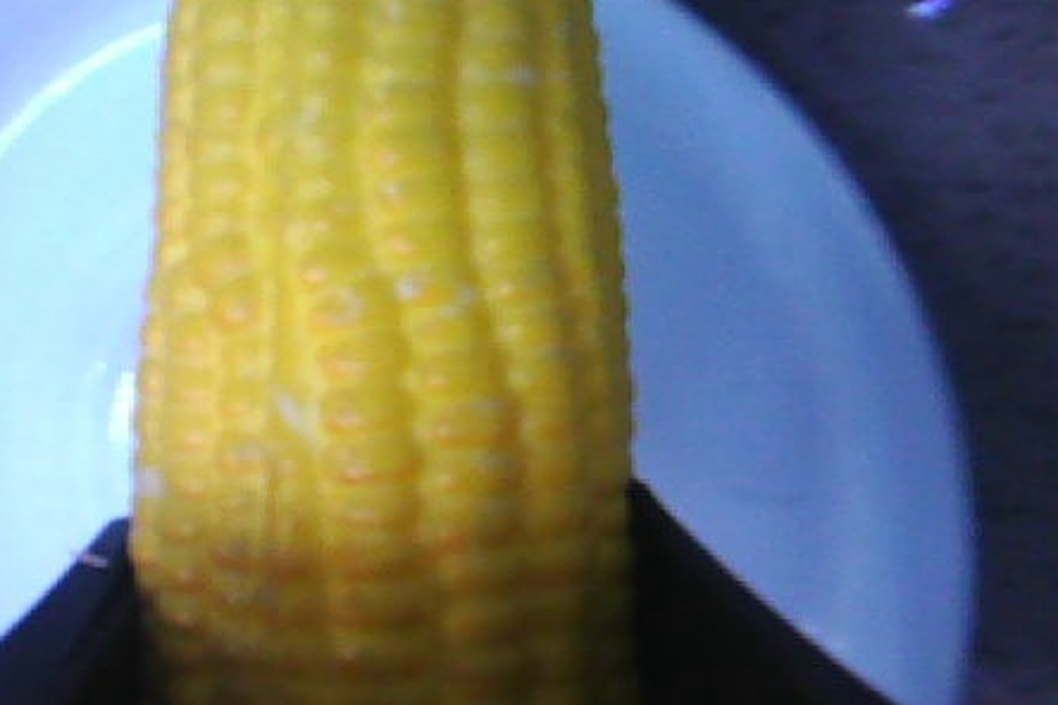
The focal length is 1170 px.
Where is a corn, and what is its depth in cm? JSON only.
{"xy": [382, 544], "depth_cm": 8.9}
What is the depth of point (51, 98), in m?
0.199
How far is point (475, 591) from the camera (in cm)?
8.9
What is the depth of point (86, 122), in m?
0.199
